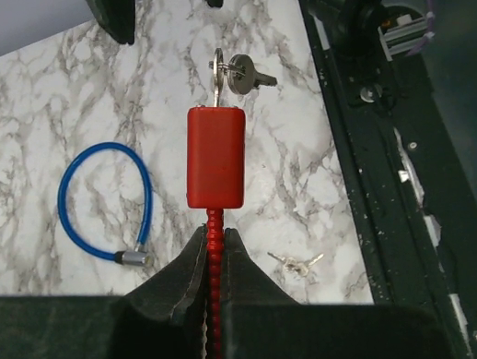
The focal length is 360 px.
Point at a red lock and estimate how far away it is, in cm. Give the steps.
Location: (215, 127)
Opposite edges: (215, 208), (217, 107)
Span in the image = √((217 - 215)² + (208 - 107)²) = 101 px
True span ≈ 3.0 cm
Depth = focal length · true span / span in the image = 360 · 3.0 / 101 = 10.7 cm
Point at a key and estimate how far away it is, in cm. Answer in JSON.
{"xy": [240, 84], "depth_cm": 12.8}
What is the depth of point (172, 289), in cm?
8.6
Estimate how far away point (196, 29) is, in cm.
65.9
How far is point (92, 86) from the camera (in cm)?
69.9
